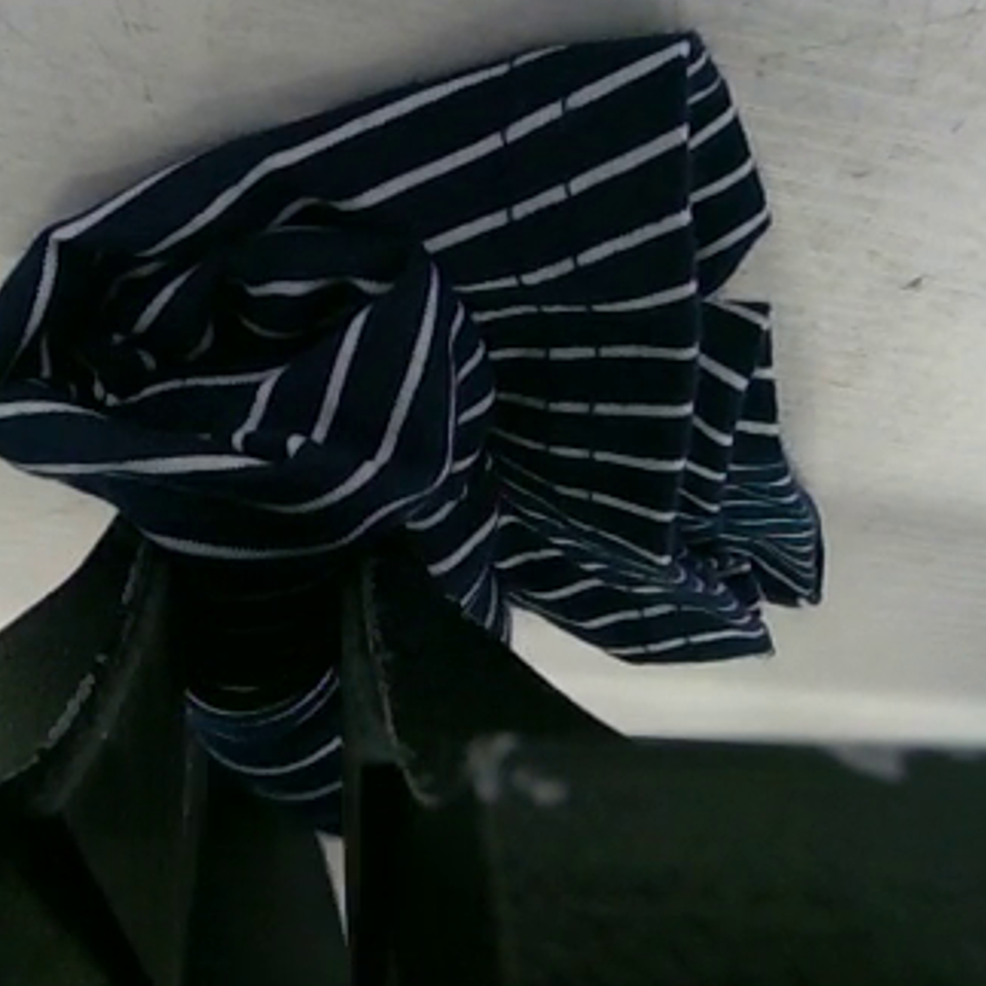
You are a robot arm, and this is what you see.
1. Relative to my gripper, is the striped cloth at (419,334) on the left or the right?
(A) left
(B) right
(B)
